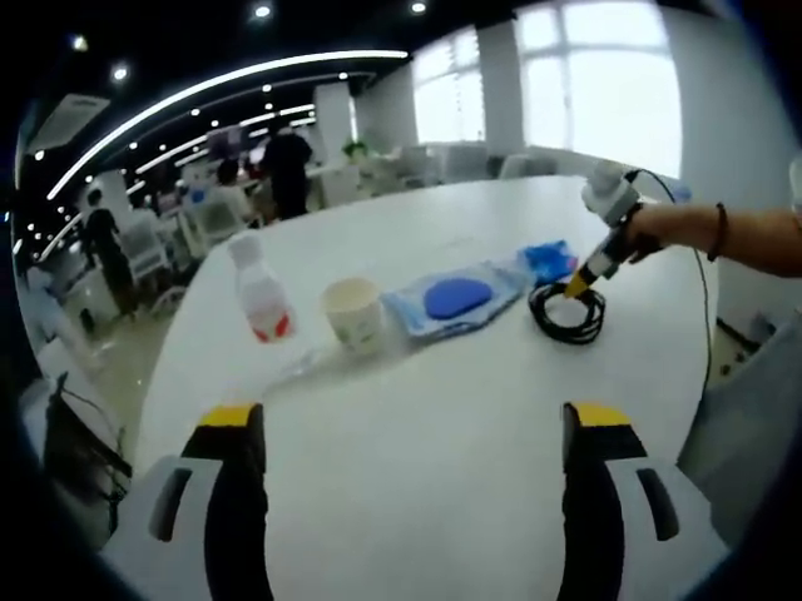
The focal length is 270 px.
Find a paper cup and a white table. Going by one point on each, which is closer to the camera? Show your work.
Paper cup: pixel (355, 313), depth ~ 26.8 cm
White table: pixel (426, 501), depth ~ 16.5 cm
Comparison: 16.5 < 26.8
Closer to the camera: white table
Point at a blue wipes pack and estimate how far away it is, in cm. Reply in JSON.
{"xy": [546, 261], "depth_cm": 44.6}
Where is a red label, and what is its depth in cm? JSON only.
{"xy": [272, 328], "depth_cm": 24.6}
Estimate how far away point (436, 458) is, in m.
0.20
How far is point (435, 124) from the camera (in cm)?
360.4
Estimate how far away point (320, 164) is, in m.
5.01
